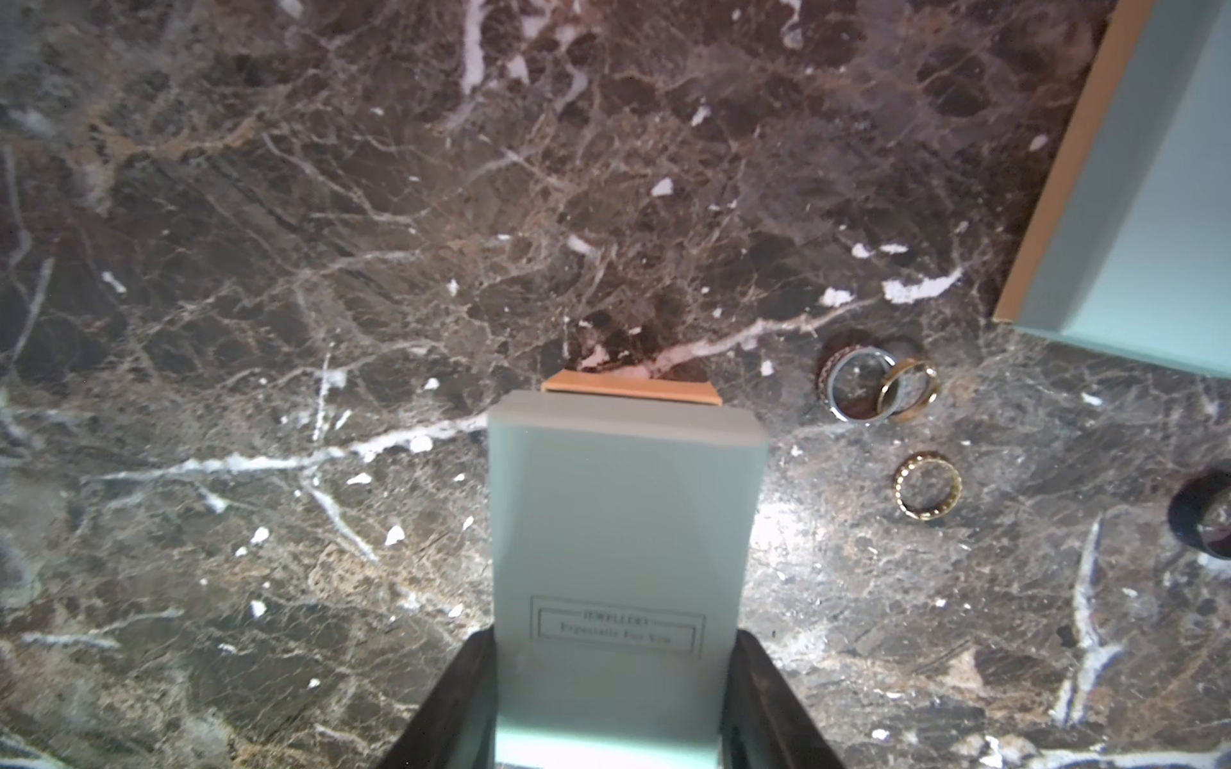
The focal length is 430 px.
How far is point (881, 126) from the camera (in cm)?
11.9
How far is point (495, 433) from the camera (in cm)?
8.0
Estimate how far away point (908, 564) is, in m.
0.143
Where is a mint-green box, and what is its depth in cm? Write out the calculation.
Position in the image: (622, 526)
Edges: (494, 579), (743, 579)
Span in pixels = 743 - 494 = 249 px
True span ~ 4.9 cm
Distance from the camera = focal length * true span / span in pixels = 430 * 4.9 / 249 = 8.5 cm
